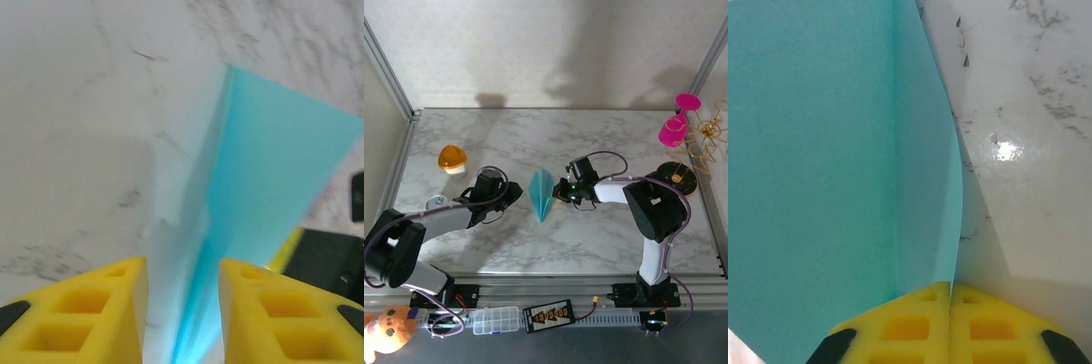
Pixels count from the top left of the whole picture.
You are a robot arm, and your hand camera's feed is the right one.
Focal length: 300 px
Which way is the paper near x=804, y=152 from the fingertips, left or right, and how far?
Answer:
left 0.041m
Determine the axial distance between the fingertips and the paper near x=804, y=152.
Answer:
about 0.009m
